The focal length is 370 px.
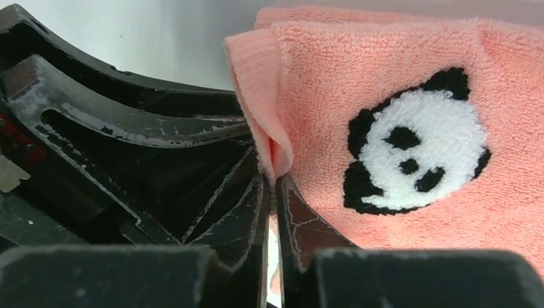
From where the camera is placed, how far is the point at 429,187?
0.529 feet

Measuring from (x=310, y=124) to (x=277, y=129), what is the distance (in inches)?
0.98

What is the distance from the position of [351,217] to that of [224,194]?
71 millimetres

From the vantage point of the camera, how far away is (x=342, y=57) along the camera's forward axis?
0.449 ft

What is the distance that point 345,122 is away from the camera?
0.506ft

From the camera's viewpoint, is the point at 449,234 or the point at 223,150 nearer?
the point at 223,150

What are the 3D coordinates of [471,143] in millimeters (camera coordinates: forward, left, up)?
(145, -79, 4)

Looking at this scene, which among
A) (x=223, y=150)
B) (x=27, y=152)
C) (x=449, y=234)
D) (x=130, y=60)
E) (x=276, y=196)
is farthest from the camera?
(x=130, y=60)

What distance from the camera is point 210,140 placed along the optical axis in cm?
12.8

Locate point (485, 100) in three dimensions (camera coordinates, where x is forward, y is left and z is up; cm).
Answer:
(13.4, -7.9, 2.0)

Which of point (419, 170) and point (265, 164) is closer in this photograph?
point (265, 164)

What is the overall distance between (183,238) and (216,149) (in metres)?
0.033

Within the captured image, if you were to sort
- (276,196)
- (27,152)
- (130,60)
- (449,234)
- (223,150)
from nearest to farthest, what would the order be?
(27,152) < (276,196) < (223,150) < (449,234) < (130,60)

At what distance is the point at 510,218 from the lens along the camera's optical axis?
0.530 feet

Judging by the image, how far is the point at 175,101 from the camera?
153mm

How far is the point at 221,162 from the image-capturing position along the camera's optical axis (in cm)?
14.2

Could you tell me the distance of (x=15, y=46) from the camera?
0.371 ft

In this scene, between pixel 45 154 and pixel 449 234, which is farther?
pixel 449 234

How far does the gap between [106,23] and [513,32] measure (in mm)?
201

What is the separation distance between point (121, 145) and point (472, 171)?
0.443 ft

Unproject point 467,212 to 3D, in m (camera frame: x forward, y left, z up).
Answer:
(0.168, -0.089, -0.027)

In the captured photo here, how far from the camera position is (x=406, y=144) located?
0.497ft

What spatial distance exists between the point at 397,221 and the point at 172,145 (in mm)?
119
